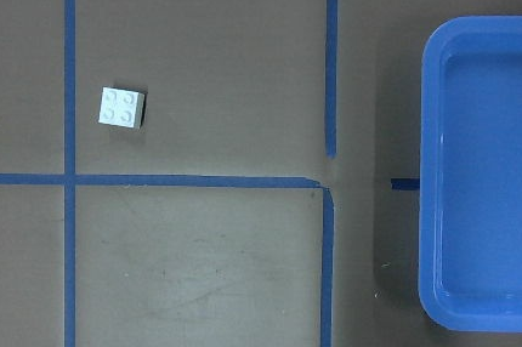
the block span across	3.8 cm
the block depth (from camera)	51.3 cm
